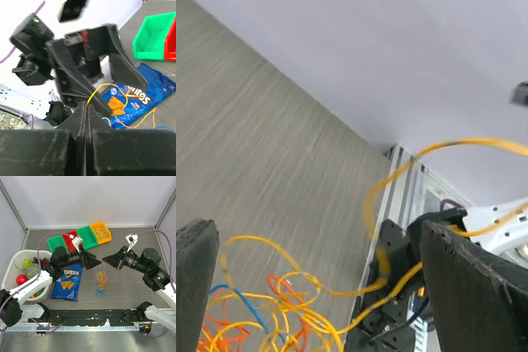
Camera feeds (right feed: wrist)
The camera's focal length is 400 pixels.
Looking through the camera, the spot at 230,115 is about 558 mm away.
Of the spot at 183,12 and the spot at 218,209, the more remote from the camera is the spot at 183,12.
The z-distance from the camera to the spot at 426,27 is 650 mm.
